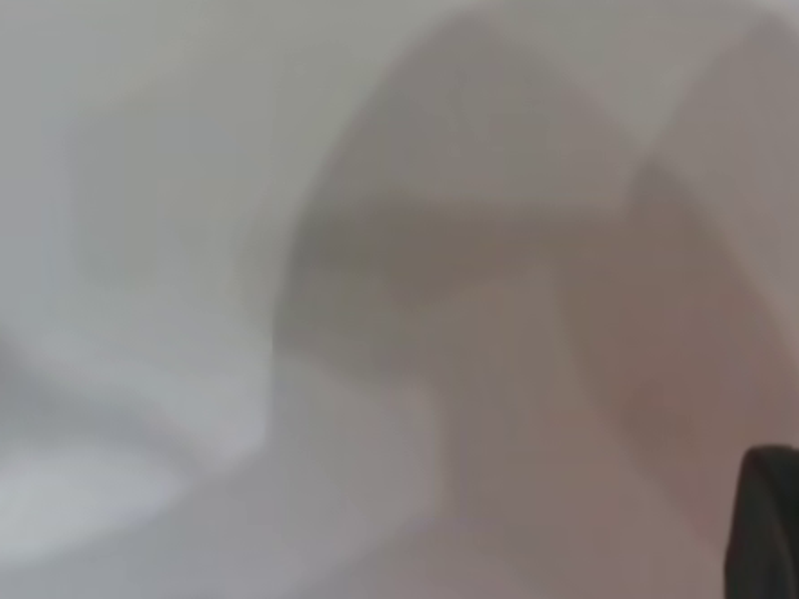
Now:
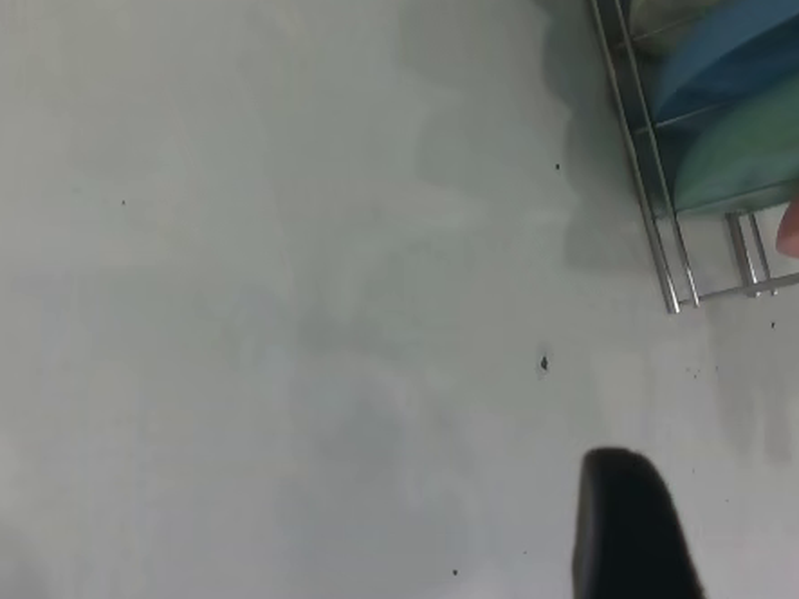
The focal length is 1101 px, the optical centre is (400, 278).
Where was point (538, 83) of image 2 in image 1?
out of view
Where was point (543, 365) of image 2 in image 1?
out of view
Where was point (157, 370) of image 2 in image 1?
[782, 188]
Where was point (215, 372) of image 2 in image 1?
out of view
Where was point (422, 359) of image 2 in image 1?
out of view
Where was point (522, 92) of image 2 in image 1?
out of view
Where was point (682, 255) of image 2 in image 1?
out of view
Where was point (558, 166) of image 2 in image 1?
out of view
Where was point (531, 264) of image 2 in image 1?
out of view
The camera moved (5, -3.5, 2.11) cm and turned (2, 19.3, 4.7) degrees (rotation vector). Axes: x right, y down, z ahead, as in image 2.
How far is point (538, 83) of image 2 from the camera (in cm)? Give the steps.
Match in image 1: out of view, so can't triangulate
Estimated depth ≈ 40.1 cm
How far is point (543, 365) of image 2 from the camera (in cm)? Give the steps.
Match in image 1: out of view, so can't triangulate
Estimated depth ≈ 36.2 cm
